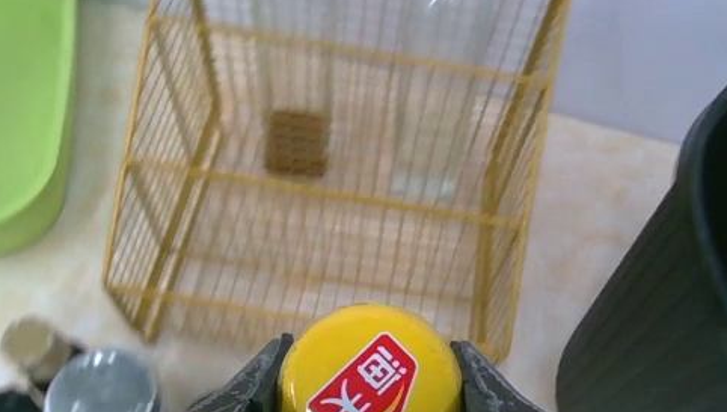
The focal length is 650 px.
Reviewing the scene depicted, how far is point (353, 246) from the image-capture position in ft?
1.856

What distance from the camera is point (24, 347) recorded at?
1.148 feet

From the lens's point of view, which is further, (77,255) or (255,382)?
(77,255)

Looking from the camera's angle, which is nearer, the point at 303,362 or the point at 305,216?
the point at 303,362

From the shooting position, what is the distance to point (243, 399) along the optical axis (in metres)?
0.101

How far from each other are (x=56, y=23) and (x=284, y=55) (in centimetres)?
36.5

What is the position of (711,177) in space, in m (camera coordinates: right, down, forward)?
(0.204, -0.017, 0.375)

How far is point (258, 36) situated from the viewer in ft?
1.379

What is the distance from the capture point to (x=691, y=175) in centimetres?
28.5

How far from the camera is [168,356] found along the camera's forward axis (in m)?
0.506

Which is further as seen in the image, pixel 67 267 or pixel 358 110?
pixel 358 110

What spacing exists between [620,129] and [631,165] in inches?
1.74

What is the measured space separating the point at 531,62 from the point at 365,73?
21.6 cm

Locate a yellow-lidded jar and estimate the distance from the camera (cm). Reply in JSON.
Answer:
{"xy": [370, 402], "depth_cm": 10.7}

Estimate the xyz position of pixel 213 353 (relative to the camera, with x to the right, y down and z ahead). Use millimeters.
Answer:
(-117, 117, 509)

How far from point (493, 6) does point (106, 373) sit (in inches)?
12.17

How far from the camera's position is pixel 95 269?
1.783ft

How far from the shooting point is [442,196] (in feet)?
1.850
